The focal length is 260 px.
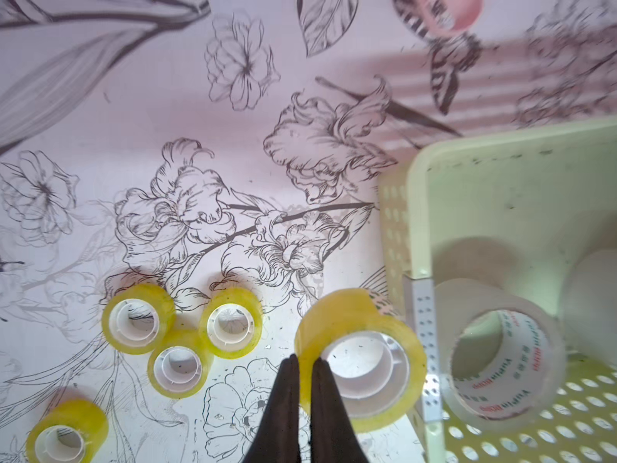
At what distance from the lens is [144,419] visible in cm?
21.7

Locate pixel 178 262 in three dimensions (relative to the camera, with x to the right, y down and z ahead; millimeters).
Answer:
(-103, 22, 205)

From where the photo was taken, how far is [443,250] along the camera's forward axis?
222 mm

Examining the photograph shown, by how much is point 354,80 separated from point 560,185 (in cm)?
19.9

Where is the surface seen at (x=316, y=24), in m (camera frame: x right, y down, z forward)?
(0.006, -0.145, 0.192)

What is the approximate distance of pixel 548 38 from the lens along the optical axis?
0.693 ft

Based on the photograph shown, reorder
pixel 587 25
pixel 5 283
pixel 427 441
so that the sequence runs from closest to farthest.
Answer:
pixel 427 441, pixel 5 283, pixel 587 25

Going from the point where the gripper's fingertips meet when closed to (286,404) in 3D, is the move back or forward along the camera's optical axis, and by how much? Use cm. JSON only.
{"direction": "back", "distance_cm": 2.5}

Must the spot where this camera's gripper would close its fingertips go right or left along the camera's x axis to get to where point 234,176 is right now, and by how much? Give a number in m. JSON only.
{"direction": "left", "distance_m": 0.057}

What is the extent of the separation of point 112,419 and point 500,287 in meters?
0.346

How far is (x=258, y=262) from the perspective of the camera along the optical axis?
0.211 metres

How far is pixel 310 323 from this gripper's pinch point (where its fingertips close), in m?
0.018

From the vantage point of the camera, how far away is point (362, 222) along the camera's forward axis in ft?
0.705

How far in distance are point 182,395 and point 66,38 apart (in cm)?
25.6

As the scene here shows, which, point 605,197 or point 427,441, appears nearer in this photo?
point 427,441

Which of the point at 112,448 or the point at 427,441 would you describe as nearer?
the point at 427,441

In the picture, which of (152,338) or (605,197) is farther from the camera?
(605,197)

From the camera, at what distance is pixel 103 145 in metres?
0.188

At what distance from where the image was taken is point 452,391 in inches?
7.49

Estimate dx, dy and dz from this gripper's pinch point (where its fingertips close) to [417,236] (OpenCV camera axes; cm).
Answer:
(5.8, -4.6, 4.1)

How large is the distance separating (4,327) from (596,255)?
493mm

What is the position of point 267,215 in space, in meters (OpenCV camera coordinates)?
(-0.033, -0.012, 0.207)

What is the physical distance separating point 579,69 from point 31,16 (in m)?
0.420

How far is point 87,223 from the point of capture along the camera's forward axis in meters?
0.194

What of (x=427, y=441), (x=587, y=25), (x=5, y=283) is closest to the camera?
(x=427, y=441)

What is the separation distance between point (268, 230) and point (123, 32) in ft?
0.549

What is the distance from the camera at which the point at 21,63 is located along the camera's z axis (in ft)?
0.578
